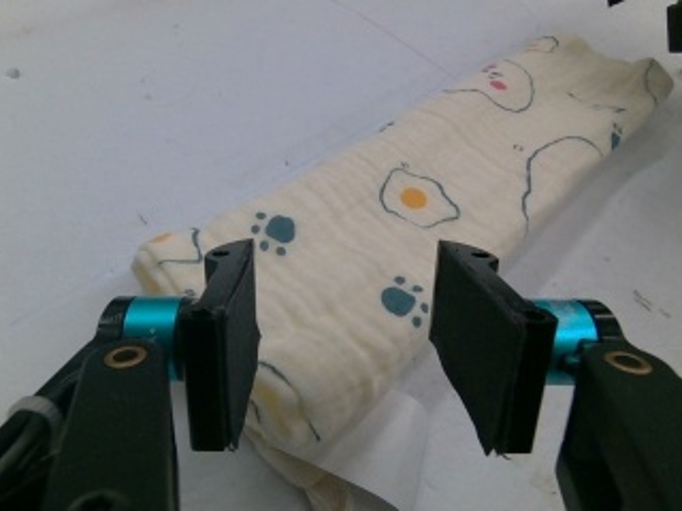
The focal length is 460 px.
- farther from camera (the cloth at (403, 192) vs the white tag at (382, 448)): The cloth
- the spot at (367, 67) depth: 0.258 meters
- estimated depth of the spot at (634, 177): 0.253 meters
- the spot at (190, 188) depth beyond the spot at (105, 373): 0.117 meters
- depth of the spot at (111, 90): 0.200 meters
